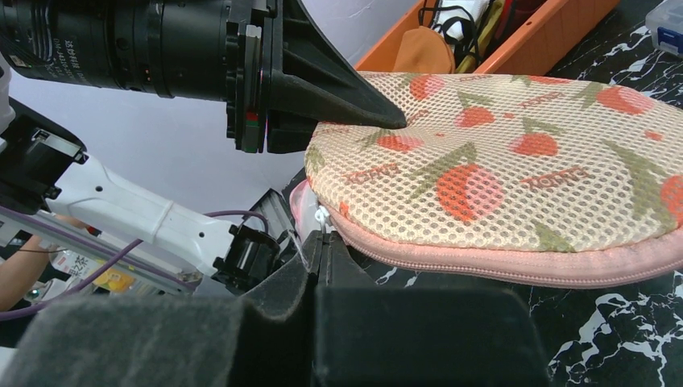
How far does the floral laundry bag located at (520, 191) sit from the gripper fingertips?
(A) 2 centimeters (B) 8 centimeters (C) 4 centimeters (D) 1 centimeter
B
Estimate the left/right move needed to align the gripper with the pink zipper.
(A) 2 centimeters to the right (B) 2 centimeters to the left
A
